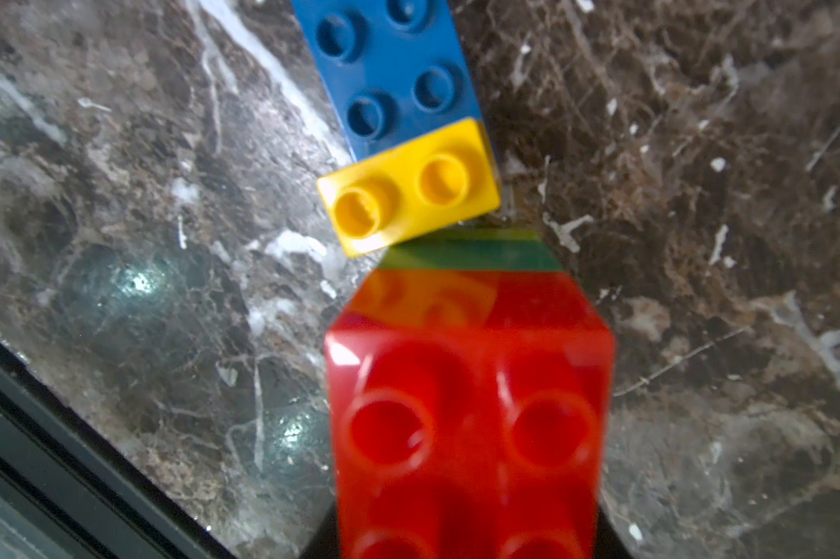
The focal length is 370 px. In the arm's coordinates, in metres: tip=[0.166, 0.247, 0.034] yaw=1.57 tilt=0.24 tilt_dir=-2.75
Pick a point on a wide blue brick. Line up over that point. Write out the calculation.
Wide blue brick: pixel (380, 30)
Spot straight below the gripper: (475, 380)
Offset right in the image ≈ -0.021 m
Offset up in the image ≈ 0.093 m
Image right, in the arm's axes = (cos(yaw), sin(yaw)) = (cos(1.57), sin(1.57)) = (0.001, 1.000)
Image up, in the arm's axes = (-sin(yaw), cos(yaw)) = (-1.000, 0.001)
Move = offset right × image right + offset up × image up = -0.021 × (0.001, 1.000) + 0.093 × (-1.000, 0.001) = (-0.093, -0.021) m
Goal = tip + move = (0.166, 0.247) + (-0.093, -0.021) = (0.073, 0.226) m
Length of the move = √((-0.093)² + (-0.021)²) = 0.095 m
Lined up before the move (within 0.02 m)? 0.095 ≥ 0.02, so no
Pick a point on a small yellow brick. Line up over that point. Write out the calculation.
Small yellow brick: pixel (412, 187)
Spot straight below the gripper: (475, 380)
Offset right in the image ≈ -0.012 m
Offset up in the image ≈ 0.063 m
Image right, in the arm's axes = (cos(yaw), sin(yaw)) = (cos(1.57), sin(1.57)) = (0.001, 1.000)
Image up, in the arm's axes = (-sin(yaw), cos(yaw)) = (-1.000, 0.001)
Move = offset right × image right + offset up × image up = -0.012 × (0.001, 1.000) + 0.063 × (-1.000, 0.001) = (-0.063, -0.012) m
Goal = tip + move = (0.166, 0.247) + (-0.063, -0.012) = (0.103, 0.235) m
Length of the move = √((-0.063)² + (-0.012)²) = 0.064 m
Lined up before the move (within 0.02 m)? 0.064 ≥ 0.02, so no
